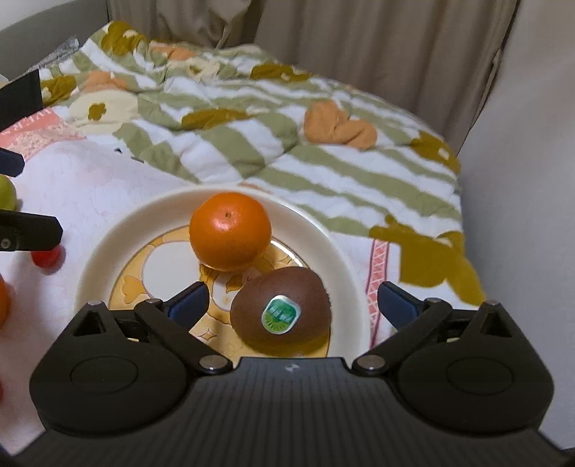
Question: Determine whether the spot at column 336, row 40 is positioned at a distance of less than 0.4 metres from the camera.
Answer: no

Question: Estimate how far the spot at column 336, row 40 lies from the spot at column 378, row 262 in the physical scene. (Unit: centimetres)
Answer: 116 centimetres

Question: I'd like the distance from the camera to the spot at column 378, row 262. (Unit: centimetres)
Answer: 25 centimetres

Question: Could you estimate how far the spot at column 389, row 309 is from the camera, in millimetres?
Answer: 118 millimetres

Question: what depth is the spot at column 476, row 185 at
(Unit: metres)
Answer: 0.80 metres

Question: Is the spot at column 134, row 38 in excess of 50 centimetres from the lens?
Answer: yes

